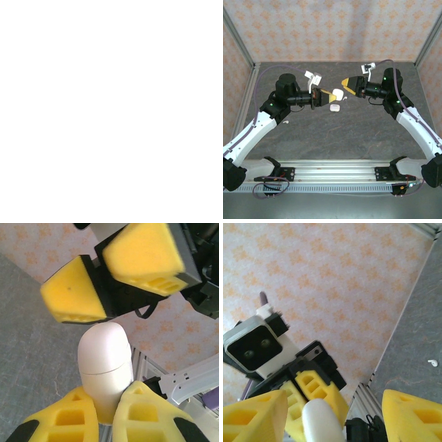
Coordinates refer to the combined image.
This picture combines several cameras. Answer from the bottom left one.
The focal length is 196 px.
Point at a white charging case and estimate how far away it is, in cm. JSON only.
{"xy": [104, 352], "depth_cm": 7.8}
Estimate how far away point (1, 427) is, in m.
0.354
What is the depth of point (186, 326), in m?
0.725
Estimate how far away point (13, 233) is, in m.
0.721
